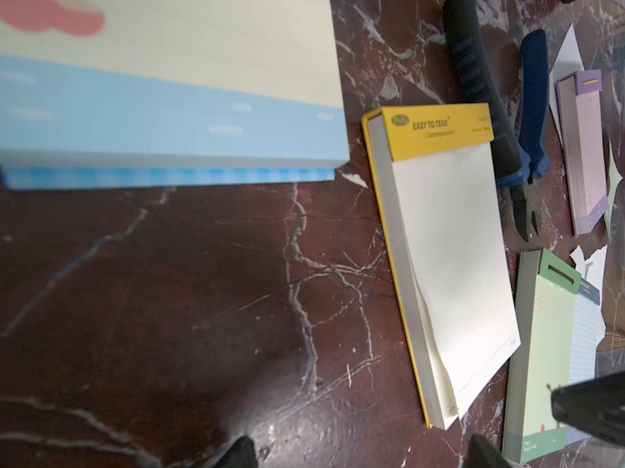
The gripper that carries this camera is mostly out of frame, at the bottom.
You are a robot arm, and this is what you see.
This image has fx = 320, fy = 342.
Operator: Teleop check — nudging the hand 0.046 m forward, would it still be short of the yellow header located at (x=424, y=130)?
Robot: Yes.
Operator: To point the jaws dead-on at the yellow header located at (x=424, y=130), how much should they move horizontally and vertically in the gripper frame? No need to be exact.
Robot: Right: 3 cm, then up: 8 cm.
